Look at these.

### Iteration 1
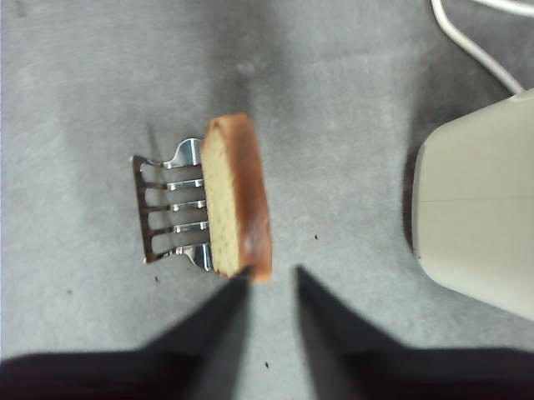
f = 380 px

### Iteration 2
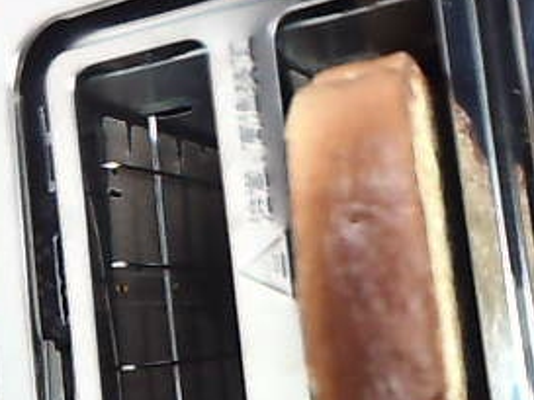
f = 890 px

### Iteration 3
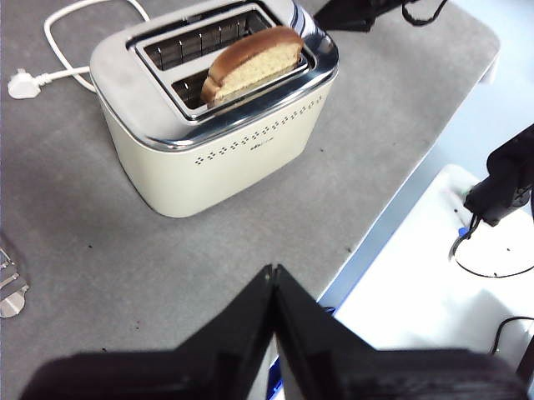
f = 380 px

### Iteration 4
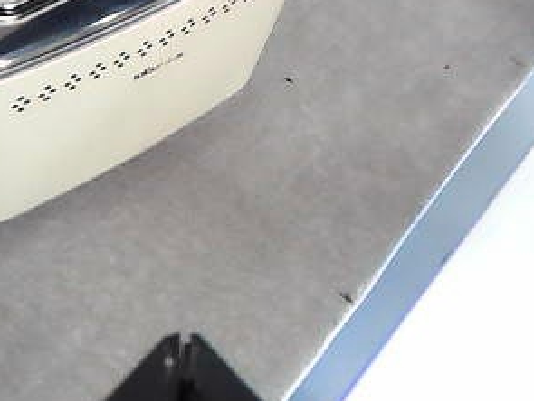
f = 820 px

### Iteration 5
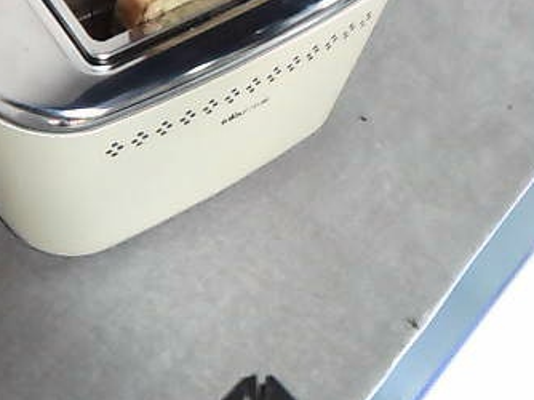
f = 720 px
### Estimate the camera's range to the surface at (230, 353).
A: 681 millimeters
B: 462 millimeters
B: 462 millimeters

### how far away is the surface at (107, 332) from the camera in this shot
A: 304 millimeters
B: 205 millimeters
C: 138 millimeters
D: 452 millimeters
D: 452 millimeters

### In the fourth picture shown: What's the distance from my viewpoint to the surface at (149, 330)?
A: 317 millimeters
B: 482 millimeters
B: 482 millimeters

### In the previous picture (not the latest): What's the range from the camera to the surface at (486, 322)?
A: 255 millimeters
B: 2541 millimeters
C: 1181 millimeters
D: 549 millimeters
D: 549 millimeters

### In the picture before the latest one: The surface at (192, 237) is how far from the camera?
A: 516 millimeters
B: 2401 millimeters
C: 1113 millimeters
A: 516 millimeters

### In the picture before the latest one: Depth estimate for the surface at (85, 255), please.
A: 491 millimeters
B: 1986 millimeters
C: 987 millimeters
A: 491 millimeters

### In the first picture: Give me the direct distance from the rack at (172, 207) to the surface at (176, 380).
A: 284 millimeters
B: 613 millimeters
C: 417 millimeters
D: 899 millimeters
A: 284 millimeters

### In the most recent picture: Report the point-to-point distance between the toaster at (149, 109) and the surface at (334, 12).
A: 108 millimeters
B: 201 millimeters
A: 108 millimeters

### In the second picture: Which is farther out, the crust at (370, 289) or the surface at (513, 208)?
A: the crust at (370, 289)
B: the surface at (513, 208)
B: the surface at (513, 208)

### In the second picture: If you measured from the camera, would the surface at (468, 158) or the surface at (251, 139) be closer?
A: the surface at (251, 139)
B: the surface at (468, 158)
B: the surface at (468, 158)

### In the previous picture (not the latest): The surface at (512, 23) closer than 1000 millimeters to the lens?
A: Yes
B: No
A: Yes

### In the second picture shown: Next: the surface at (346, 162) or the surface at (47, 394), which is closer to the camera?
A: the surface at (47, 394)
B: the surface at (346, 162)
B: the surface at (346, 162)

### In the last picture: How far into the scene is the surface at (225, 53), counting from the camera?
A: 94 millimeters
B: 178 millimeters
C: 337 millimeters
C: 337 millimeters

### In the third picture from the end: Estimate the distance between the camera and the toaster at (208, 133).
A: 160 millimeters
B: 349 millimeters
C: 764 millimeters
B: 349 millimeters

